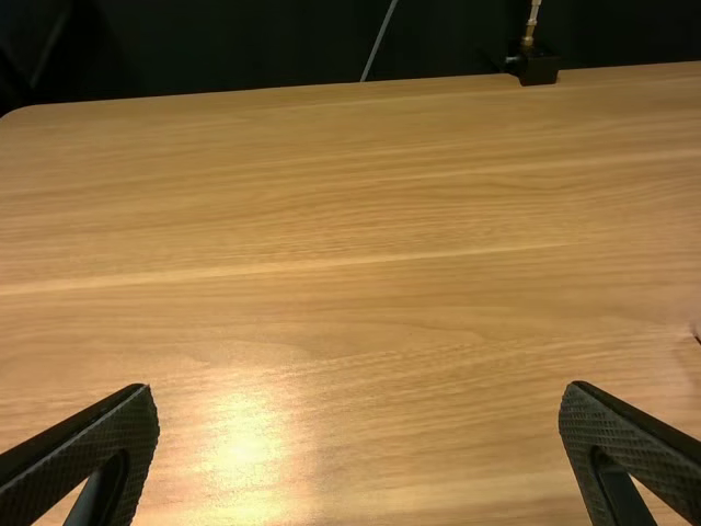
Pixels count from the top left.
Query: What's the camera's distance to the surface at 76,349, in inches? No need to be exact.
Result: About 10in from the camera.
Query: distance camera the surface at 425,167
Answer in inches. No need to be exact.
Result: I'd say 16in.
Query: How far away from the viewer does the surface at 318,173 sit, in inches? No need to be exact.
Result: Somewhere near 16in.
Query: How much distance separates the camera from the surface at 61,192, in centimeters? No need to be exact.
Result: The camera is 40cm from the surface at 61,192.
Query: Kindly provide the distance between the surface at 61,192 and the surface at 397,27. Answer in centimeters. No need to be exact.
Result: approx 45cm
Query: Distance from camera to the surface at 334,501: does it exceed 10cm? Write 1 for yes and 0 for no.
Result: 1
